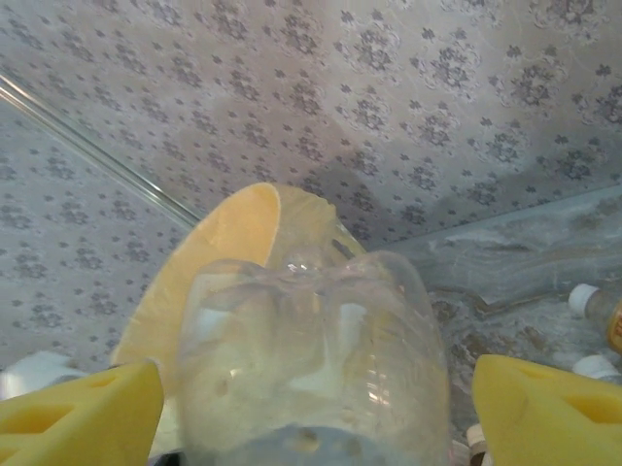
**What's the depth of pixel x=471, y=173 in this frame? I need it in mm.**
517

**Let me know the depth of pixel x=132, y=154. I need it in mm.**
727

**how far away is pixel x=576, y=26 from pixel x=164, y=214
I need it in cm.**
73.0

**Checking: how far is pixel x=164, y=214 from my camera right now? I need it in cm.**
79.8

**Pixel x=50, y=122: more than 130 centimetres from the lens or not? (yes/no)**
No

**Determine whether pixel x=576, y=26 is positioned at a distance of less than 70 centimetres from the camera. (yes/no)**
Yes

